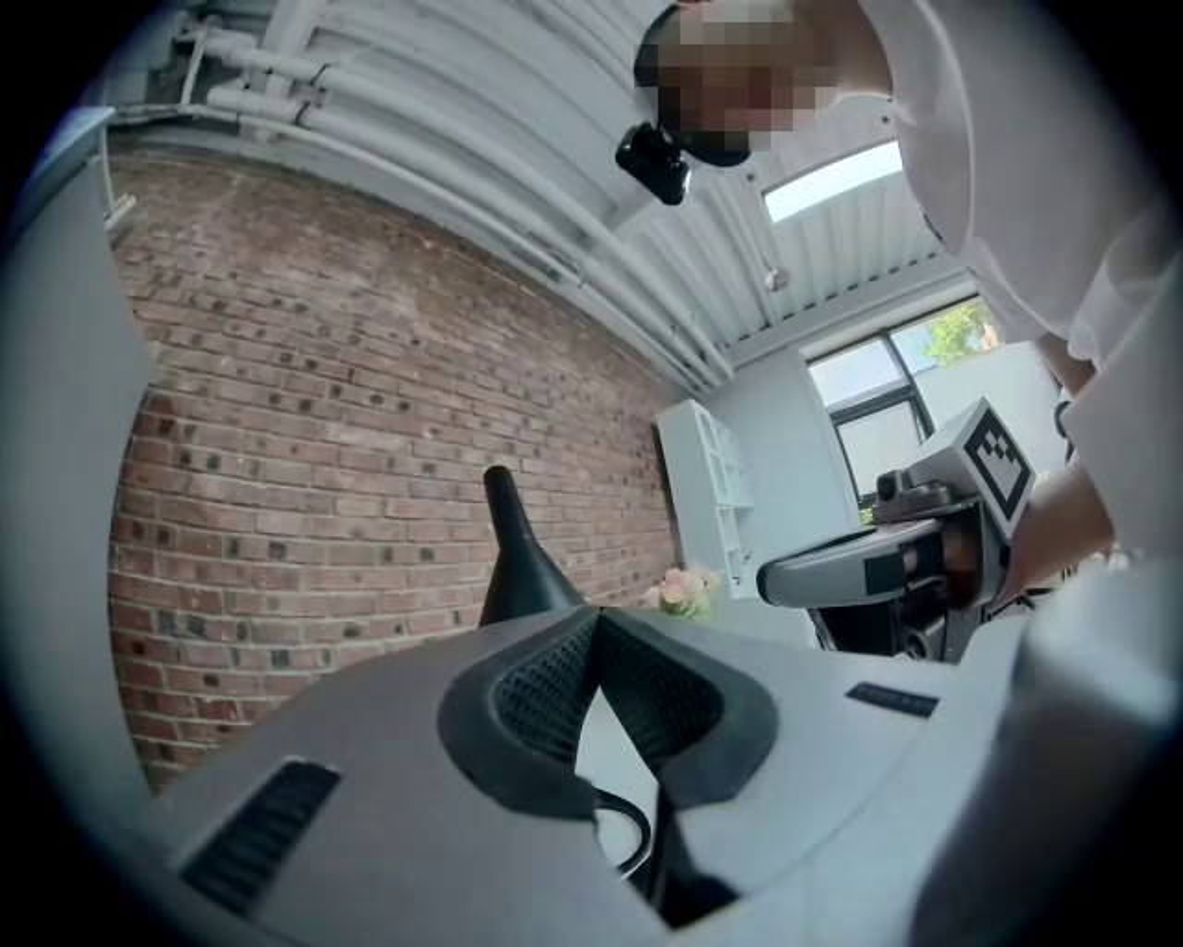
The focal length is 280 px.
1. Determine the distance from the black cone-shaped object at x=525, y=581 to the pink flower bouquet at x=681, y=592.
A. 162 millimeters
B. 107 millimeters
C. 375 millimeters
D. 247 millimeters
C.
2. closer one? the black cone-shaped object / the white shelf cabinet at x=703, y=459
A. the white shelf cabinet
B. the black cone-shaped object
B.
